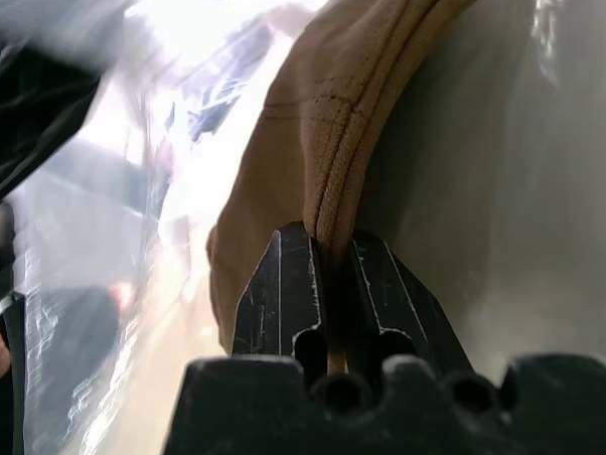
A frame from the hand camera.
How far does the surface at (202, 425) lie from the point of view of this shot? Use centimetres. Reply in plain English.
Looking through the camera, the surface at (202, 425) is about 5.0 cm away.
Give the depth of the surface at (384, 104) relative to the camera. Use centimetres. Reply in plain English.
The camera is separated from the surface at (384, 104) by 8.0 cm.
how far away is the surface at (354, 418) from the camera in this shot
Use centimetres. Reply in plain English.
The surface at (354, 418) has a depth from the camera of 5.6 cm.
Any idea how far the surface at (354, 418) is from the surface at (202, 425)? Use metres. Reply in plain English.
From the surface at (354, 418) to the surface at (202, 425) it is 0.021 m.
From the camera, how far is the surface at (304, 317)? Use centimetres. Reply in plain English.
The range from the camera to the surface at (304, 317) is 6.3 cm.
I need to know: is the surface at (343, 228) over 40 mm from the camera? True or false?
true
